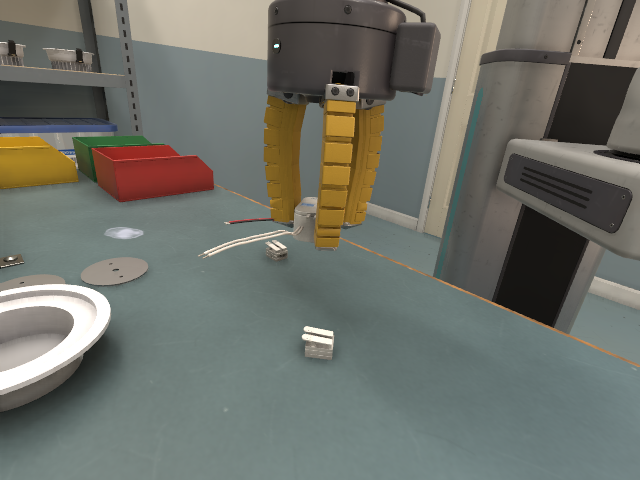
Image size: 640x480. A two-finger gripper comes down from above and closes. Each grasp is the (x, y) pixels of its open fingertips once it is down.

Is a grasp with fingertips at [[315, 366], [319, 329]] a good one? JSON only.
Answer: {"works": true}

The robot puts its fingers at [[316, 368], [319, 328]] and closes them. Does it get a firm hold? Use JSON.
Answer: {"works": true}

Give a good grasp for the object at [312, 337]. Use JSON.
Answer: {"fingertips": [[315, 321], [323, 380]]}

